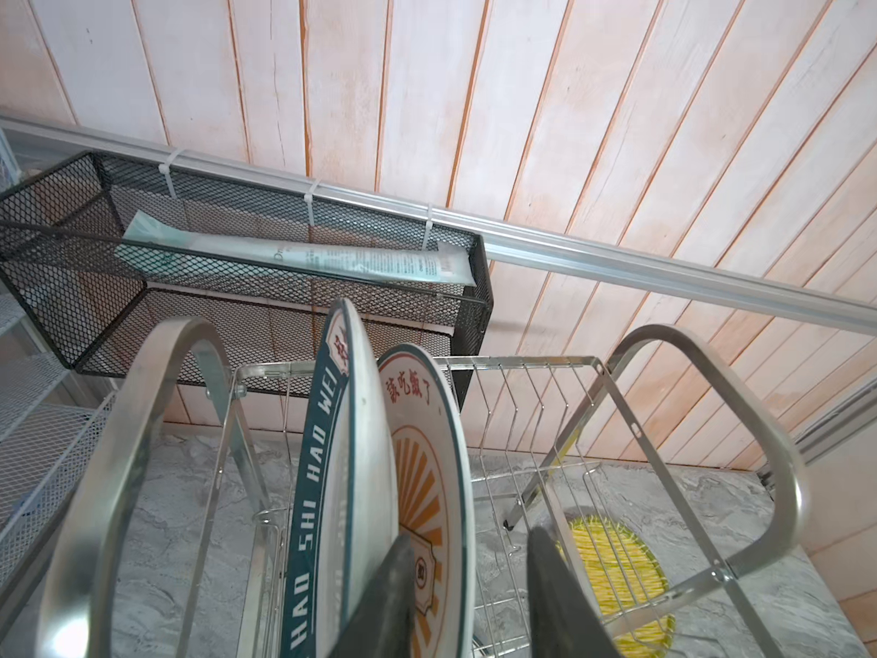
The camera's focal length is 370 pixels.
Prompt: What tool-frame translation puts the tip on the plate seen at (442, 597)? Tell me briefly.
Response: It's 8 mm left, 19 mm down and 1 mm back.

